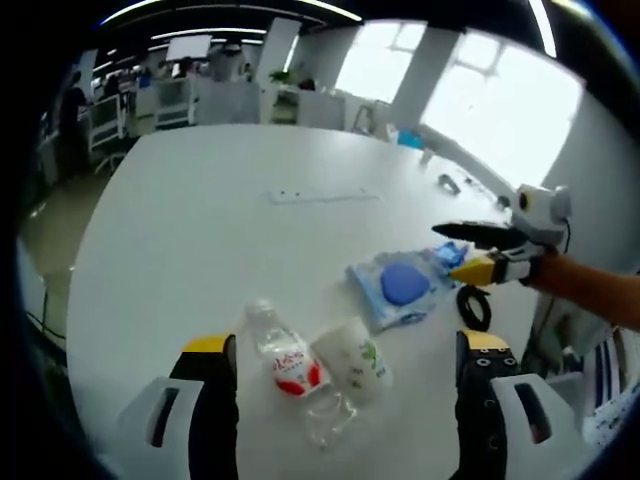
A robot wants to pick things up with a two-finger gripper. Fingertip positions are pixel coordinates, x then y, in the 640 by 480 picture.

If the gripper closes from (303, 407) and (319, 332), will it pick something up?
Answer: Yes

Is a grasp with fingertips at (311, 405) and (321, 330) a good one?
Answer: Yes

